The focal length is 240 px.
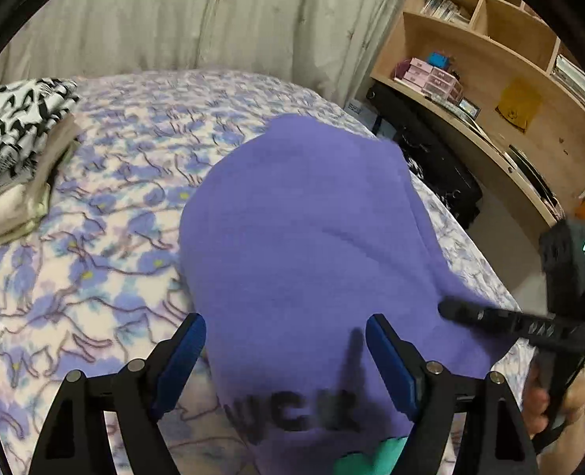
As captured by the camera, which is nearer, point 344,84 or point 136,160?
point 136,160

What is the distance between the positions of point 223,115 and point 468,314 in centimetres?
60.7

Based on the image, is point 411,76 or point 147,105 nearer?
point 147,105

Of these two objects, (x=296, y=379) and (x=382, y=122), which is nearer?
(x=296, y=379)

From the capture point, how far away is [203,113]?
50.0cm

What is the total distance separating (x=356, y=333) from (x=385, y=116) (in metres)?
1.203

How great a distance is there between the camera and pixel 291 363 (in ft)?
0.383

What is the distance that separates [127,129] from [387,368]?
55.3 cm

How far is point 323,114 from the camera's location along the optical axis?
779mm

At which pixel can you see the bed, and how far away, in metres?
(106, 223), 0.243 metres

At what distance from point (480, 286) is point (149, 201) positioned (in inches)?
26.33

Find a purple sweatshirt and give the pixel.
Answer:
[303, 238]

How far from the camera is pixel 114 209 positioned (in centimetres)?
26.0

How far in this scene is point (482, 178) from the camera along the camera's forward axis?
87.8cm

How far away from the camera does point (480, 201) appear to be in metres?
0.927

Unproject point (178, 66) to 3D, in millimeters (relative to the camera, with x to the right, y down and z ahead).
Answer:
(-527, -832, 847)

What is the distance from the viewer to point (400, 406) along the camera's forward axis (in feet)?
0.211

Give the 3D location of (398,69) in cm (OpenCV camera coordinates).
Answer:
(57.2, -90.6, 97.6)

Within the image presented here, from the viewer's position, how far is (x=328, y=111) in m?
0.831
